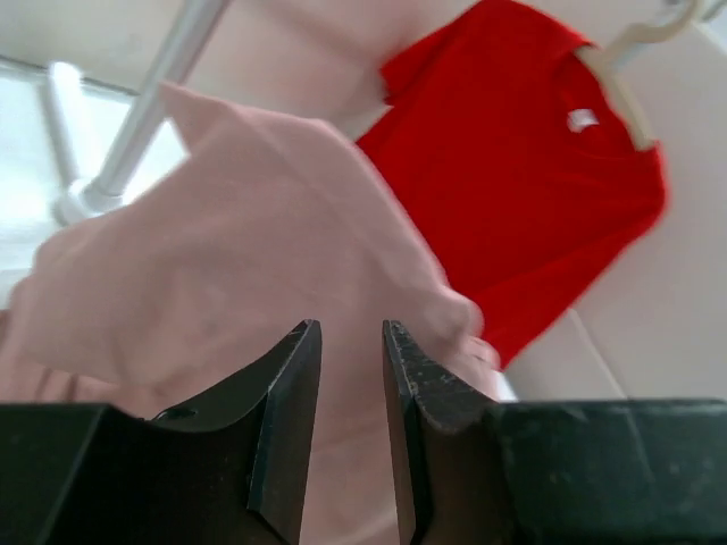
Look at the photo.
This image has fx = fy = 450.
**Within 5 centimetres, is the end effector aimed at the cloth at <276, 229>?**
Yes

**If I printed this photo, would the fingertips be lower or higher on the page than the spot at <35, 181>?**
In the photo, the fingertips appear lower than the spot at <35, 181>.

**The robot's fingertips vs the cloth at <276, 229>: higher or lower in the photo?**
In the photo, the robot's fingertips appear lower than the cloth at <276, 229>.

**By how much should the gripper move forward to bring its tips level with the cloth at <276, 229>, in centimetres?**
Looks like 3.2 centimetres.

